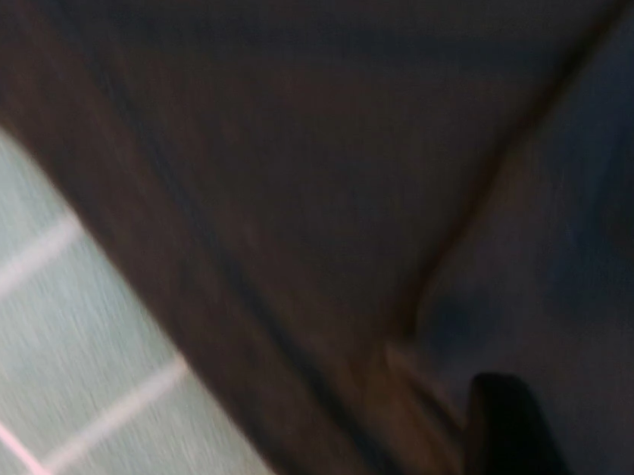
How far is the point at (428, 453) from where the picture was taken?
171 millimetres.
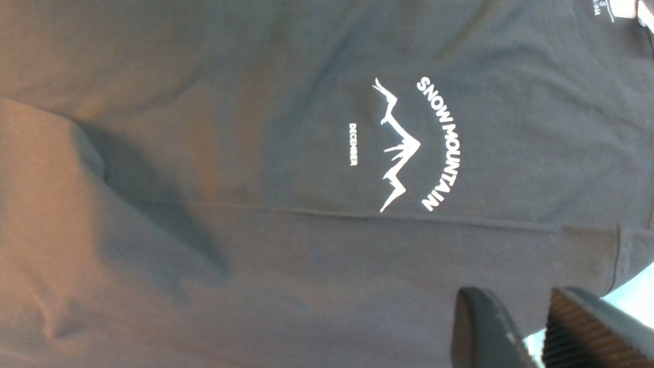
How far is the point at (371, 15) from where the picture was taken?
345 millimetres.
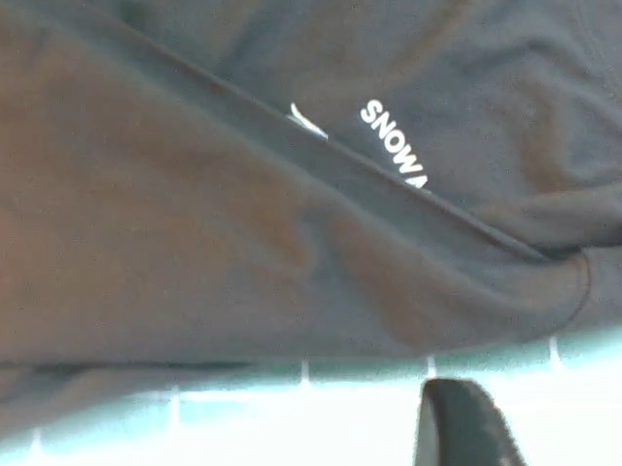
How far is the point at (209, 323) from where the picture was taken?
316 millimetres.
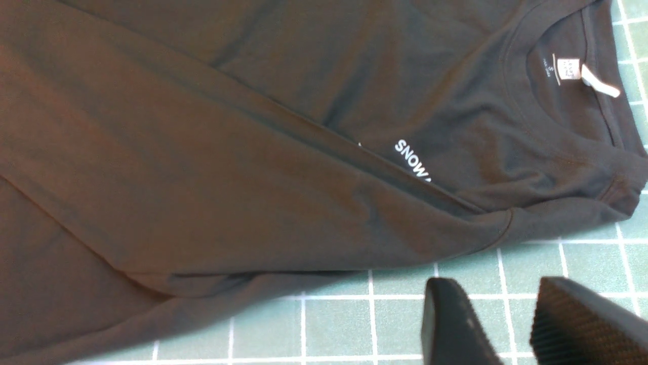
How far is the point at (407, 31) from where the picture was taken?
390 millimetres.
